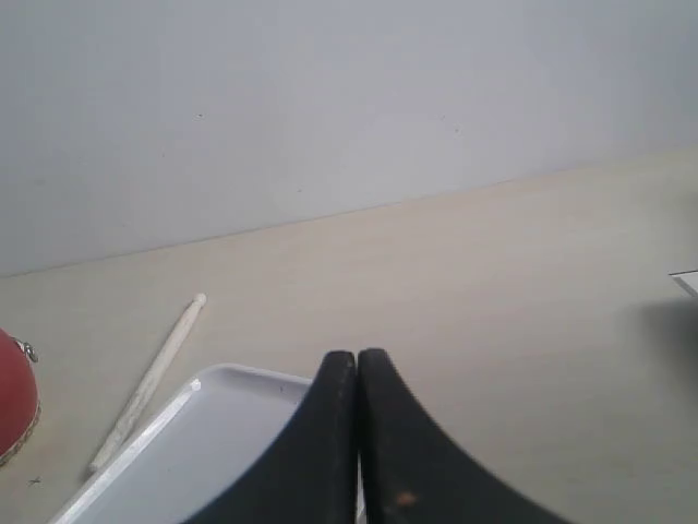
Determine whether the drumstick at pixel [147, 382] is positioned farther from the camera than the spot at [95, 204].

no

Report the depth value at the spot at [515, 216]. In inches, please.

roughly 23.3 in

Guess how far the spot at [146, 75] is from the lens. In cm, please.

roughly 61.0 cm

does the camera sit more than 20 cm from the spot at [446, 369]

yes

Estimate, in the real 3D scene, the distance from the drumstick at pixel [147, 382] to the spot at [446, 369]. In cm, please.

roughly 26.1 cm

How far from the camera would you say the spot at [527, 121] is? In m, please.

roughly 0.634 m

